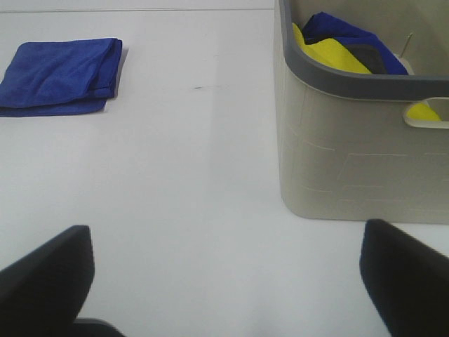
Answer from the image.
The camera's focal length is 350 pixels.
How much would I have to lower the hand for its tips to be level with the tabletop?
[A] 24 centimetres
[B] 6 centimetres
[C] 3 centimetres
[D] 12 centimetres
A

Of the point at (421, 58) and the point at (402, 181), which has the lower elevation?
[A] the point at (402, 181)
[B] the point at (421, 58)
B

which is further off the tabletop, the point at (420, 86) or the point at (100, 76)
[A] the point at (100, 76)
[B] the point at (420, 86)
B

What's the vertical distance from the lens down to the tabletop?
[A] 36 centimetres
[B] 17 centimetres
A

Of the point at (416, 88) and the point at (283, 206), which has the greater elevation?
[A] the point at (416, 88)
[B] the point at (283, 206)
A

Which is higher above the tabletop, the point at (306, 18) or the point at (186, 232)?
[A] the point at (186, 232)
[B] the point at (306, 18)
B

